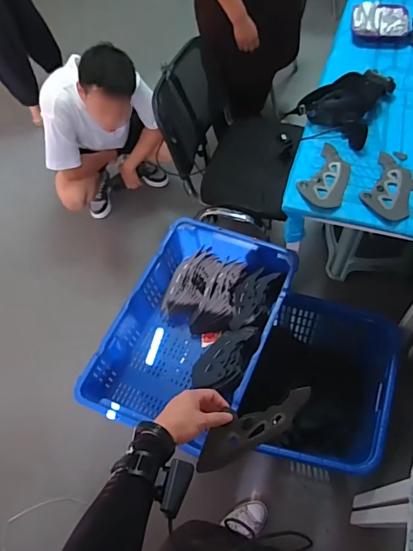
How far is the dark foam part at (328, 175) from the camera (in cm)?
115.1
